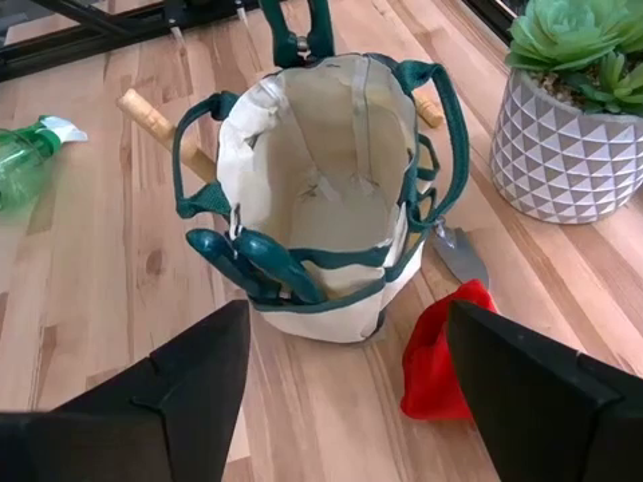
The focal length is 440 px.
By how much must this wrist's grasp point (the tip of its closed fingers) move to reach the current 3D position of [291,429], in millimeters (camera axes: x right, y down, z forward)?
(-32, 124, 217)

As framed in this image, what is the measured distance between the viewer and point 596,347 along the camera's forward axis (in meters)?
0.329

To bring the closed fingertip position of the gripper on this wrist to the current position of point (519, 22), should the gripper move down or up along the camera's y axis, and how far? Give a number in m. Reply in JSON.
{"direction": "up", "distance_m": 0.182}

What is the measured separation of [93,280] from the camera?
429 millimetres

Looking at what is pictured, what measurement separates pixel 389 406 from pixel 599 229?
0.245 metres

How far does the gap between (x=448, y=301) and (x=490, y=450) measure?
0.232 meters

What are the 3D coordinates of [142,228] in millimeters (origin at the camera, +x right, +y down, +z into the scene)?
(-192, -14, 460)

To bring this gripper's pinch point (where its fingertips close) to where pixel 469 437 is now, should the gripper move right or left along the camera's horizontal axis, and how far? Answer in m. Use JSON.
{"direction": "right", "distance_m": 0.096}

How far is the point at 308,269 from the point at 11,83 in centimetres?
68.4

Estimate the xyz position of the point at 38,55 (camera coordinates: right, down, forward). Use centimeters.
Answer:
(-44.7, -29.3, 66.9)

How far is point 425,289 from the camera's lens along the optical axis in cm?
37.7

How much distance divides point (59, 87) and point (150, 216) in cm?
33.6

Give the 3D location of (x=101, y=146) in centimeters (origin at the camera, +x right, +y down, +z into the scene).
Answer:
(-28.2, -12.1, 54.6)

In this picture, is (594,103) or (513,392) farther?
(594,103)

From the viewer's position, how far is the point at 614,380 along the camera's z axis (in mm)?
65

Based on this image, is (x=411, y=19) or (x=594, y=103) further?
(x=411, y=19)

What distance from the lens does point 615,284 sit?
35.5 centimetres

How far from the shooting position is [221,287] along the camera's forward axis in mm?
405

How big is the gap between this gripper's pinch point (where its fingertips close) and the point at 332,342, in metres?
0.256

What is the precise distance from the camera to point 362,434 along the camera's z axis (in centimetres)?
31.7

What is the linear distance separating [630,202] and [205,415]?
1.468ft

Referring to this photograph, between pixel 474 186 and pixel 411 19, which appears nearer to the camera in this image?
pixel 474 186

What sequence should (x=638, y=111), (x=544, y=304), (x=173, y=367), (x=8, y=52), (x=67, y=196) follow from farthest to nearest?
(x=8, y=52), (x=67, y=196), (x=544, y=304), (x=638, y=111), (x=173, y=367)

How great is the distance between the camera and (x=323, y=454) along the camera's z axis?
313 mm

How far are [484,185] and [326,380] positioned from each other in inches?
9.66

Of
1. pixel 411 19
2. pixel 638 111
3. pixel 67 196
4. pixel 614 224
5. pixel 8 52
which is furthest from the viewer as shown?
pixel 8 52

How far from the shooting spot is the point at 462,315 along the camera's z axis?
0.316 feet
